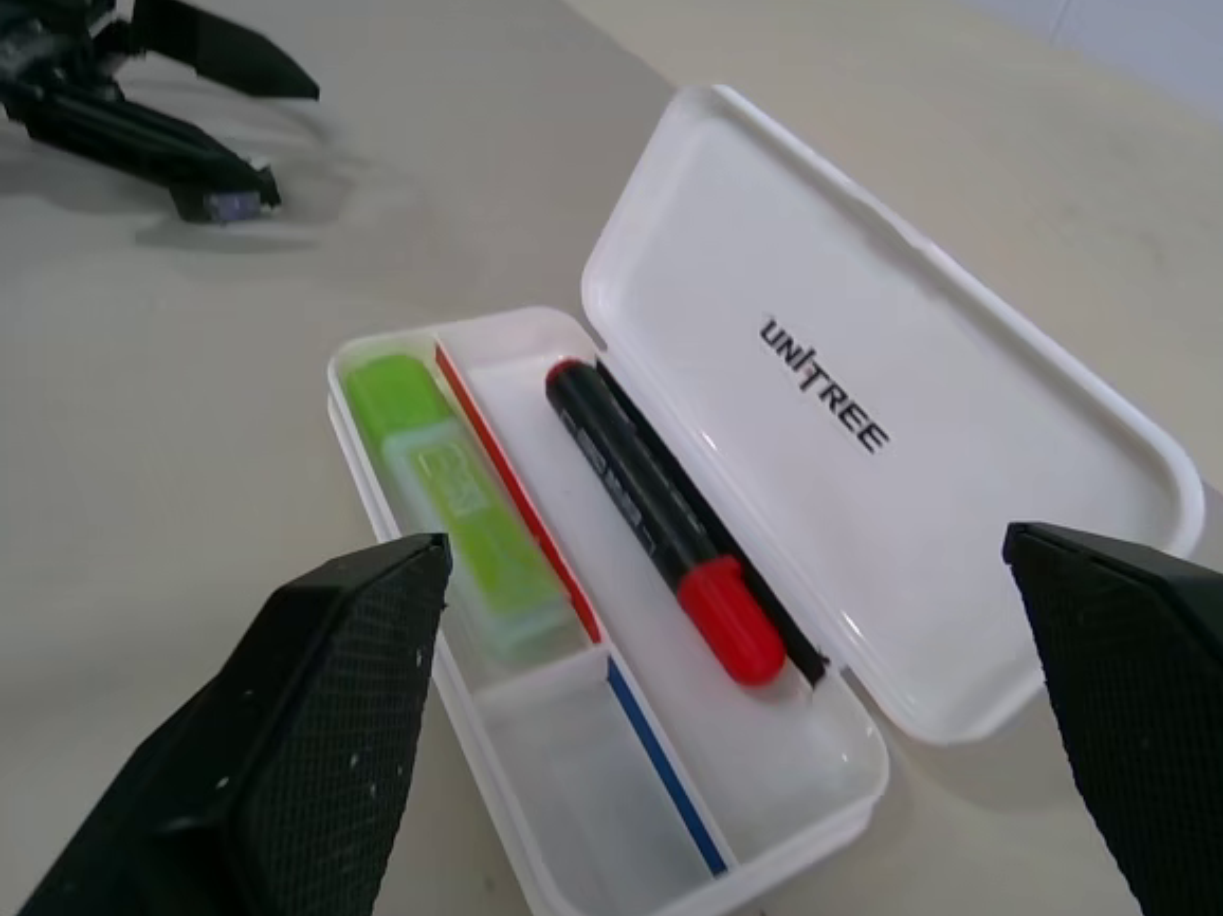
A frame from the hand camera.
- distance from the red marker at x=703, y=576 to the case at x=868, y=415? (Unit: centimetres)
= 5.9
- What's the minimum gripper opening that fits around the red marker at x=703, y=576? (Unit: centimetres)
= 1.7
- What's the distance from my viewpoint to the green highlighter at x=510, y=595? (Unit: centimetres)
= 20.6
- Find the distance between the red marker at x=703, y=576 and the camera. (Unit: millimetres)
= 219
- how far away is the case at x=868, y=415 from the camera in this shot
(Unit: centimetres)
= 20.8
